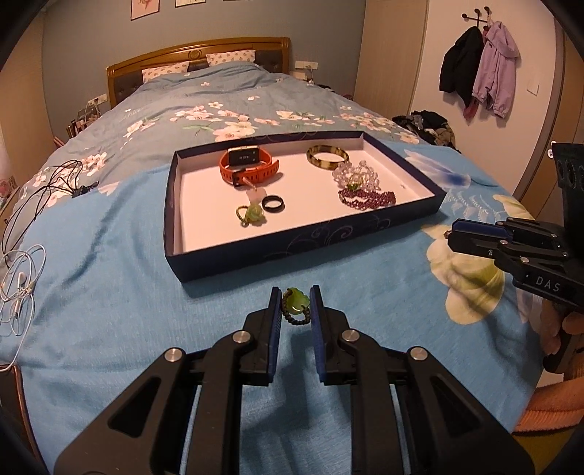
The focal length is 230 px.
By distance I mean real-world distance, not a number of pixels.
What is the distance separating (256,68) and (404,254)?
6.419 feet

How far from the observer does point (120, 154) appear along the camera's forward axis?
0.43 metres

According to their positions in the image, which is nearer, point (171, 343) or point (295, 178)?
point (171, 343)

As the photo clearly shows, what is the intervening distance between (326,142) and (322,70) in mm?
2342

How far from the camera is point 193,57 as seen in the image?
1378mm

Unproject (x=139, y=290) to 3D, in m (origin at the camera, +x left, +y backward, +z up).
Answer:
(0.124, -0.146, -0.044)

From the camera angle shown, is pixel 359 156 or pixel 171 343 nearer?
pixel 171 343

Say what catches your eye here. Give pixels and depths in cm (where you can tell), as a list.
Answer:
- orange watch (248, 167)
- purple bracelet (368, 198)
- dark tray (292, 244): 17.6 cm
- green bead ring (296, 306)
- blue bedspread (109, 292): 13.8 cm
- black ring (273, 203)

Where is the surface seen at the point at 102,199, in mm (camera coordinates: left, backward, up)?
(259, -218, 49)

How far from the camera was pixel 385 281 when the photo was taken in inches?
6.78

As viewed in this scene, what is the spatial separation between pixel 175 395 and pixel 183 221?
184 mm

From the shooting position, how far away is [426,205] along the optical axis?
0.719 ft

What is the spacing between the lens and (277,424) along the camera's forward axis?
95 mm

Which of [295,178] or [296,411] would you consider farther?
[295,178]

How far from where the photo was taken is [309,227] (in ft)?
0.55

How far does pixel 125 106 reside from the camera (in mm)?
969

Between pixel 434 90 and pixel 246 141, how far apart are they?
1.89m

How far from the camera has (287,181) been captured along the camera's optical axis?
0.859 ft
